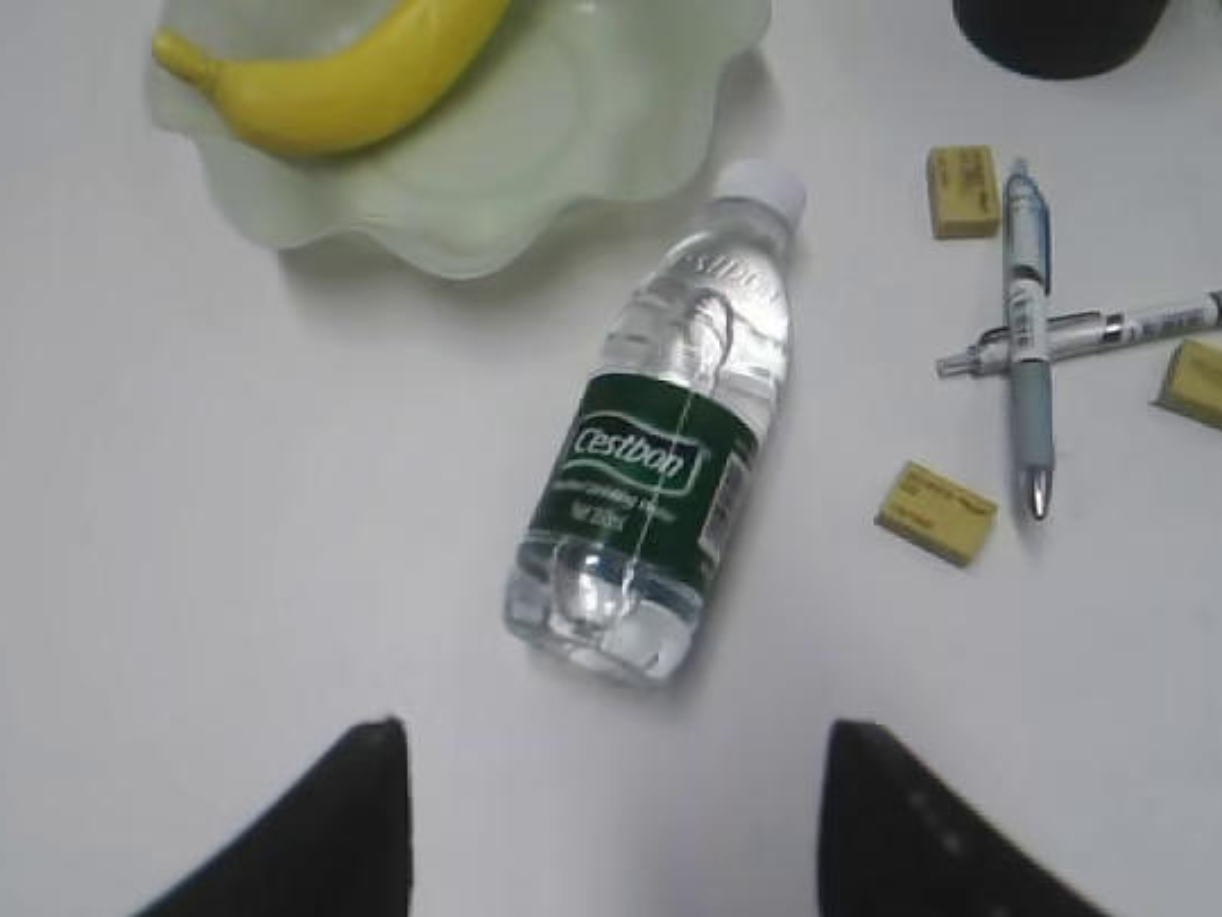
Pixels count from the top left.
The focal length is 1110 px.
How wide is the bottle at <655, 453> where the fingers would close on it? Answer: I'd put it at 57 millimetres.
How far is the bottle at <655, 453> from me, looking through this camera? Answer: 324 millimetres or so.
